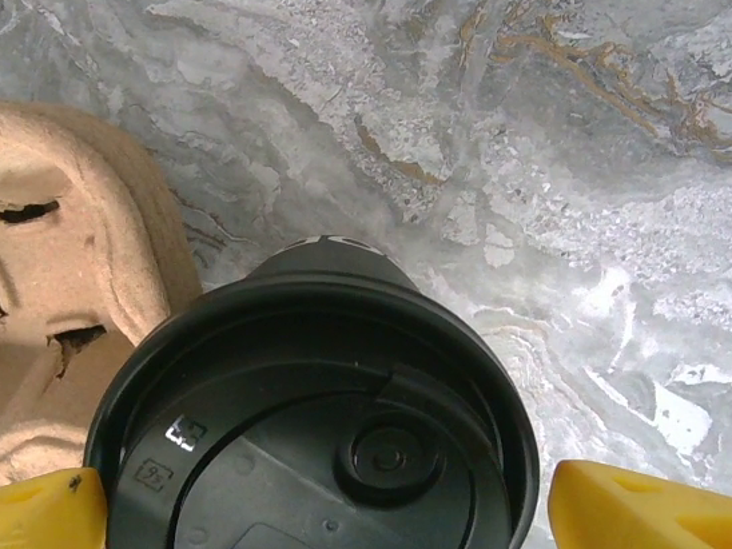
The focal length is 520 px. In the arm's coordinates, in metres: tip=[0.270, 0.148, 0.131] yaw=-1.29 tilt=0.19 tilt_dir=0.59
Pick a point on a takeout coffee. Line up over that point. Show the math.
Takeout coffee: pixel (321, 460)
Where the gripper would land: (328, 490)
Offset right in the picture ~ 0.000 m
Offset up in the picture ~ 0.009 m
Picture right, in the arm's axes = (cos(yaw), sin(yaw)) = (cos(-1.29), sin(-1.29)) = (0.277, -0.961)
Picture up, in the arm's axes = (-sin(yaw), cos(yaw)) = (0.961, 0.277)
Move = offset right * picture right + offset up * picture up = 0.000 * (0.277, -0.961) + 0.009 * (0.961, 0.277) = (0.009, 0.002) m
New position = tip + move = (0.270, 0.148) + (0.009, 0.002) = (0.279, 0.150) m
Length of the move = sqrt(0.009**2 + 0.002**2) = 0.009 m
Lined up already (within 0.02 m)? 0.009 < 0.02, so yes
